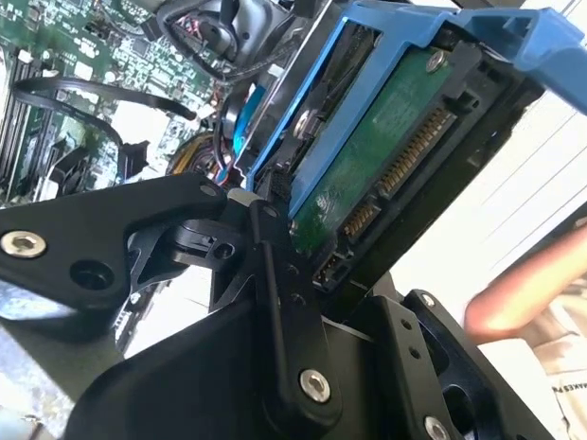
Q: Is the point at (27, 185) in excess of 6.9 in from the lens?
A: Yes
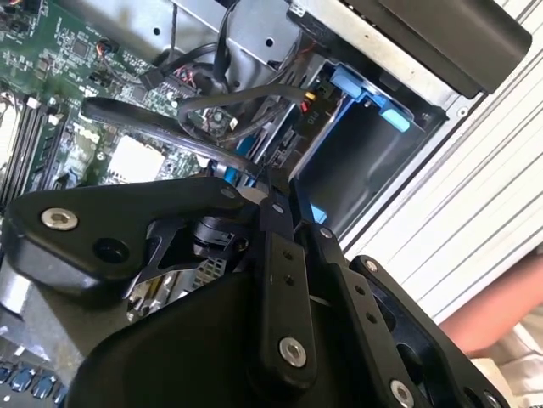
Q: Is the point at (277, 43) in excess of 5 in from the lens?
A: Yes
